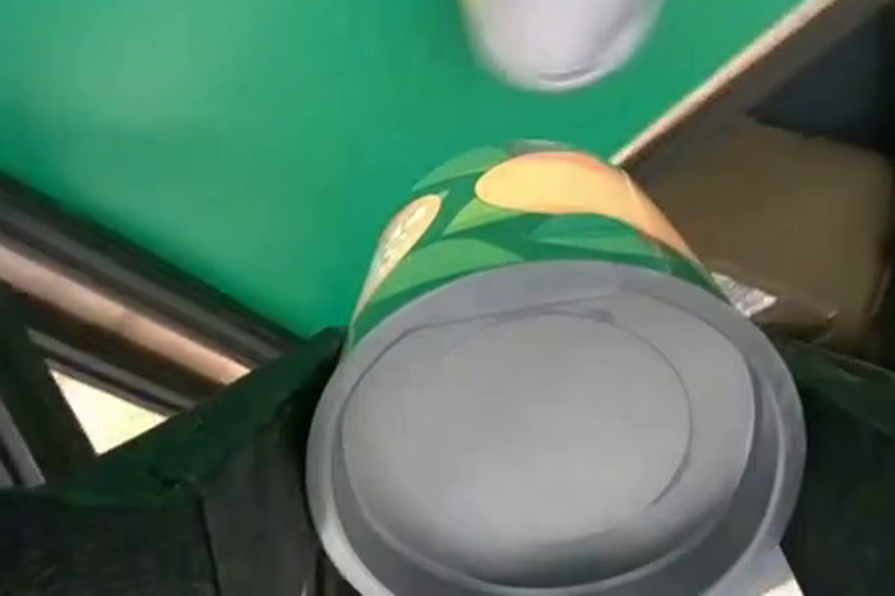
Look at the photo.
* **fingertips → the green-labelled can near <557, 417>:** 2.5 centimeters
